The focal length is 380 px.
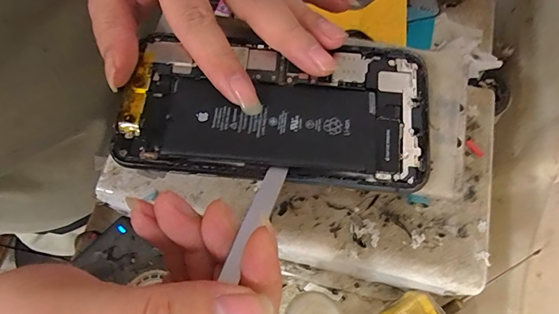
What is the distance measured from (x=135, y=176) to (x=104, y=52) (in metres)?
0.081

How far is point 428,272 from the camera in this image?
0.704 feet

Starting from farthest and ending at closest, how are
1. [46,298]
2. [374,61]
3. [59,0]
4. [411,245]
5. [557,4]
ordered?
[557,4], [59,0], [411,245], [374,61], [46,298]

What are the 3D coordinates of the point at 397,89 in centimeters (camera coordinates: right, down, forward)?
(5.8, -3.3, 18.6)

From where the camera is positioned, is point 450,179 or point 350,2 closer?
point 450,179

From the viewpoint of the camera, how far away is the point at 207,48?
7.10 inches

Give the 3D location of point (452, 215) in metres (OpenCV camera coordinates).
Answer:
(0.102, 0.035, 0.224)

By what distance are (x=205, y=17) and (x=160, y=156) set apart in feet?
0.231

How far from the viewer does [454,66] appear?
20.0 centimetres

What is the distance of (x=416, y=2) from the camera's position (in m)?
0.335

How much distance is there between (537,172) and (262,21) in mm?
294

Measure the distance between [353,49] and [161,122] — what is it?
0.340ft

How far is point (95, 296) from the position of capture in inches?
4.50

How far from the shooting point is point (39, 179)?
0.336 meters

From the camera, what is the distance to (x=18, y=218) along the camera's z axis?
14.22 inches

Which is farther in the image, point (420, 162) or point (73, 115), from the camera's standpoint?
point (73, 115)

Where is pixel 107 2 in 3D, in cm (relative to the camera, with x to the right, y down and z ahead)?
(-9.1, -8.2, 19.9)

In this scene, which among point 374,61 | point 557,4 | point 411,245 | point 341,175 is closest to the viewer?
point 341,175

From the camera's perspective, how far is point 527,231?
0.341 metres

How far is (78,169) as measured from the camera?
34.7cm

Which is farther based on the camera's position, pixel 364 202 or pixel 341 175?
pixel 364 202

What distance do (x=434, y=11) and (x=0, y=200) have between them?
415 mm

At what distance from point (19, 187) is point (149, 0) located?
0.228m
